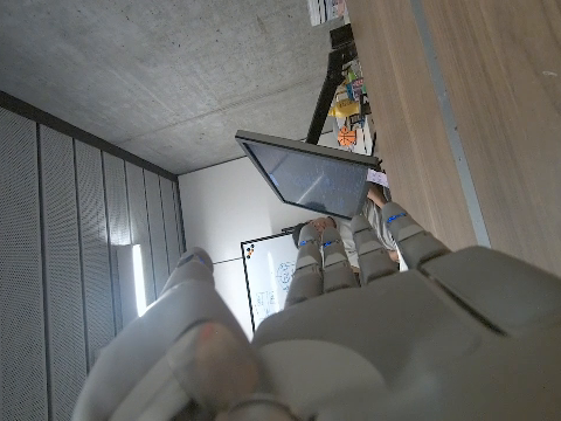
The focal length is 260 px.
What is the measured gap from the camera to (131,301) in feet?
5.46

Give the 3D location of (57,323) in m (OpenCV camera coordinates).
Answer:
(-1.131, 0.528, 1.271)

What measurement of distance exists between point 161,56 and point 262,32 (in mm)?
500

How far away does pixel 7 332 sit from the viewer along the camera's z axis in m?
1.07

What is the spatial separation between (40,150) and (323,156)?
159.6 cm

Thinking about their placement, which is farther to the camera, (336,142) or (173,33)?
(336,142)

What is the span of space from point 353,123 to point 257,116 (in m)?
0.76

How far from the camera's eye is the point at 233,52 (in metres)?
1.34

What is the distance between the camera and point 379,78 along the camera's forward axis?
437mm

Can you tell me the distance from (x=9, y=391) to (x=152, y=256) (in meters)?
1.08

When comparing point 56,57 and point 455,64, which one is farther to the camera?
point 56,57

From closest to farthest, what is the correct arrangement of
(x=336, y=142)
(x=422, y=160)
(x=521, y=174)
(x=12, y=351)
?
(x=521, y=174) → (x=422, y=160) → (x=12, y=351) → (x=336, y=142)

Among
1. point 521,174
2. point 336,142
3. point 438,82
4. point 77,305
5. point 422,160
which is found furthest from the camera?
point 336,142

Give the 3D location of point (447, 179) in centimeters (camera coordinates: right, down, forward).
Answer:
(16.8, -2.8, 26.7)

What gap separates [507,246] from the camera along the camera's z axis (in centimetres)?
19.3

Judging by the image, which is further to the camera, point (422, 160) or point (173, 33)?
point (173, 33)

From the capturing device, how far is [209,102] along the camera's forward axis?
168.0 cm

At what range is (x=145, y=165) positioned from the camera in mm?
2200

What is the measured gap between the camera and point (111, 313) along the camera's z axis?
1.57 metres

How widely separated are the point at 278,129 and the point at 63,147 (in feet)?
4.74

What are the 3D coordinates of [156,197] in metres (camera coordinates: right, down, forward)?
(-1.091, -0.104, 2.255)

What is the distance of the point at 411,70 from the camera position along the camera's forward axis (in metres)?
0.30

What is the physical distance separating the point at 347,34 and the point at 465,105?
536 mm
